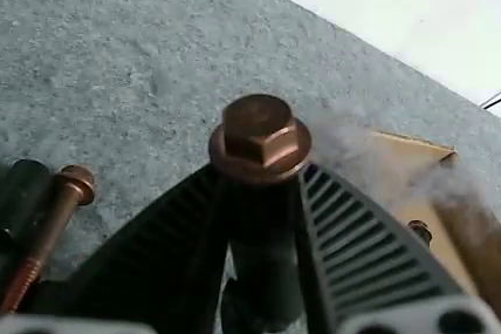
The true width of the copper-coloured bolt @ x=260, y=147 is 22 mm.
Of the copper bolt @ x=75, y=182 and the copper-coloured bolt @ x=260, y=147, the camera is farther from the copper bolt.
